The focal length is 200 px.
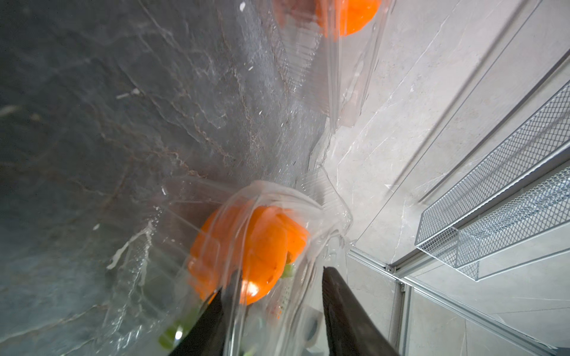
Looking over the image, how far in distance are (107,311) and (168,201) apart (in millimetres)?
58

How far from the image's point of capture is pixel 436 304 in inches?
30.35

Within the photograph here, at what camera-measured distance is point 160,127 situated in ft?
0.30

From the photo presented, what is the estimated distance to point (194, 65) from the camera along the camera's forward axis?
9.7cm

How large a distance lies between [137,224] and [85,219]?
0.077ft

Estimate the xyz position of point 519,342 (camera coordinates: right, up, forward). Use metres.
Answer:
(0.831, -0.571, 0.706)

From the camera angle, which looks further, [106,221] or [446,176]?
[446,176]

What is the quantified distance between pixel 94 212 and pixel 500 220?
2.023 ft

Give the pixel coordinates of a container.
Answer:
(324,197)

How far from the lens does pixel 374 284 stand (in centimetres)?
81.7

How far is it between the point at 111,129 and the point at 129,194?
30 mm

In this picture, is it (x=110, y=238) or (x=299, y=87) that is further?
(x=299, y=87)

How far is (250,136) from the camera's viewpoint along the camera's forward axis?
0.558ft

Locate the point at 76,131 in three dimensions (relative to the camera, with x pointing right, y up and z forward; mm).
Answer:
(-69, 12, 66)

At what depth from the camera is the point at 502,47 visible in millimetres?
274

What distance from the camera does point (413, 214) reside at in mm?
566

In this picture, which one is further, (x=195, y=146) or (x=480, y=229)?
(x=480, y=229)

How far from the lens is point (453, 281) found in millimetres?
685
